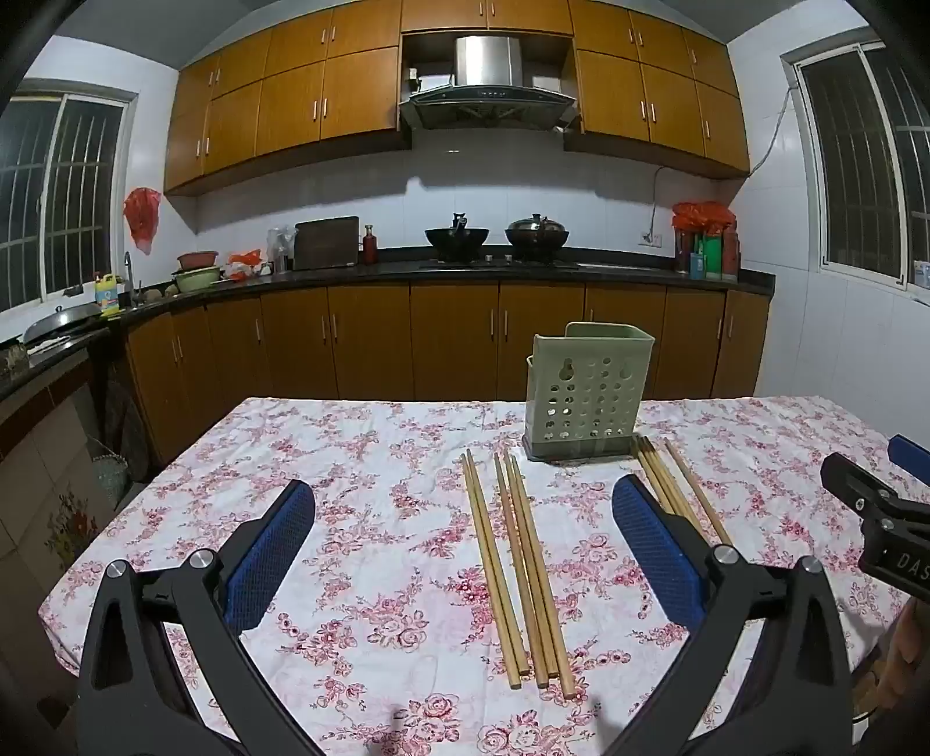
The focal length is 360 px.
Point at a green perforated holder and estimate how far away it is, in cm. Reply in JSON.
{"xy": [587, 396], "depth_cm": 37.1}
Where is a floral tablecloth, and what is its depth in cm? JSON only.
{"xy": [360, 465], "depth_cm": 38.6}
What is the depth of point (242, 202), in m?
1.890
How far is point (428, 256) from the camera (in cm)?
199.3
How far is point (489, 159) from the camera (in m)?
1.810
